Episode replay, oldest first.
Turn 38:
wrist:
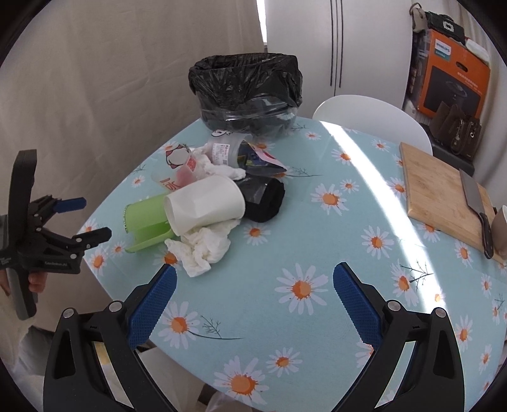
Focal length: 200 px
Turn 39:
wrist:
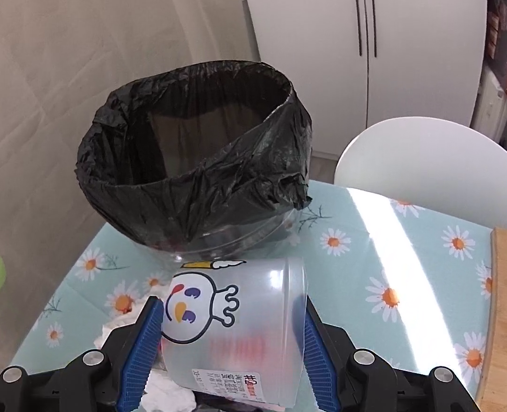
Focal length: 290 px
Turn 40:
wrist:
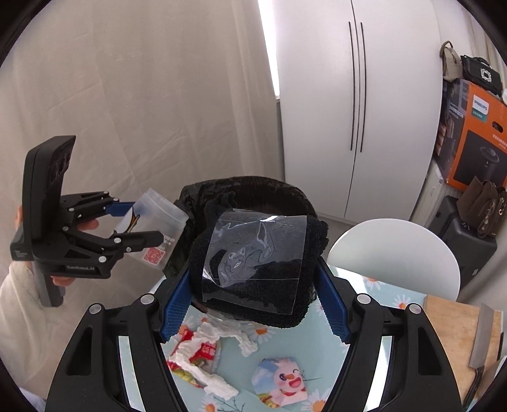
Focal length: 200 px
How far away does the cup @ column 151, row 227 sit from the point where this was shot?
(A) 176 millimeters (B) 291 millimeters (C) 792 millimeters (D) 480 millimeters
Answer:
A
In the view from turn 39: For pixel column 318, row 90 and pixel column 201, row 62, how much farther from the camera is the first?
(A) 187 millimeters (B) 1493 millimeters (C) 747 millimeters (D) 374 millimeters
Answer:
D
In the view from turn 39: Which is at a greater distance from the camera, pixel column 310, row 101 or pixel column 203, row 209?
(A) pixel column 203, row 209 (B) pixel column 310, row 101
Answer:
B
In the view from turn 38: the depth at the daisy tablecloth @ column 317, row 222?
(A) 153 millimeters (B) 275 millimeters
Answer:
B
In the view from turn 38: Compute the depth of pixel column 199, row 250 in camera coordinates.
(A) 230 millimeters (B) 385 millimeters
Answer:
A
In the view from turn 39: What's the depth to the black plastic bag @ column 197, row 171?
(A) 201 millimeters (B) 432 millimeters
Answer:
A
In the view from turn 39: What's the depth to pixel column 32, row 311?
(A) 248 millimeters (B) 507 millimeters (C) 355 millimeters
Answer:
B
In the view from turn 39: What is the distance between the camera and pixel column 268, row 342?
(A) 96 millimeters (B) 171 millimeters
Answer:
A
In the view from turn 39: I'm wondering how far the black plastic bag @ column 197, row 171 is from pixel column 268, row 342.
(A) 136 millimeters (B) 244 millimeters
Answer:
A
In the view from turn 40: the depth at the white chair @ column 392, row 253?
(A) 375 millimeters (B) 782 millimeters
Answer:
A
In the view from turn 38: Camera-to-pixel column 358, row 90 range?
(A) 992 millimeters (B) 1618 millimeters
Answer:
A
